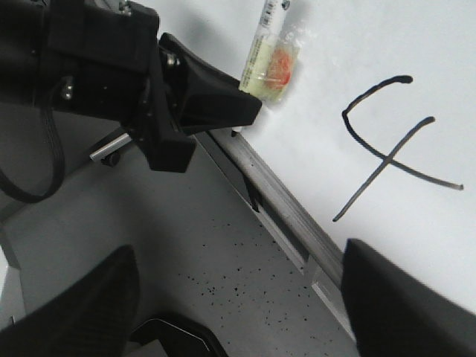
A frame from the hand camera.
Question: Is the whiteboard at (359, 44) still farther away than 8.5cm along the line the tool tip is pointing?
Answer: yep

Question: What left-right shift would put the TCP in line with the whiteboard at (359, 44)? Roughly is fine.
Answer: right: 3in

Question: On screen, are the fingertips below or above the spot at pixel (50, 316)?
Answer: above

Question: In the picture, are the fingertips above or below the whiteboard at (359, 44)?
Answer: below

